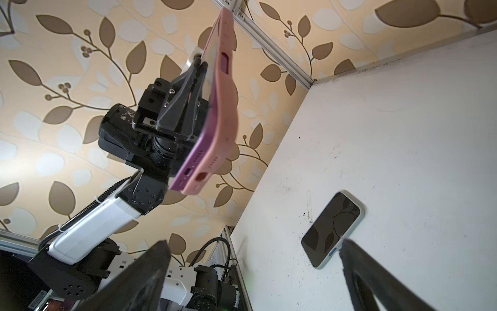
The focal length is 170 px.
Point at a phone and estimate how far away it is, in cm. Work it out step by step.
Pixel: (342, 214)
Opposite edges: (309, 258), (354, 198)
Span in the image = sqrt((354 - 309)**2 + (258 - 198)**2) = 75 px
Real span ~ 15.2 cm
Depth = focal length * real span / span in the image = 170 * 15.2 / 75 = 34.5 cm
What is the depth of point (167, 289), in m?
0.408
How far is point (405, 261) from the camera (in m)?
0.252
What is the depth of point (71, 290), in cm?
33.1
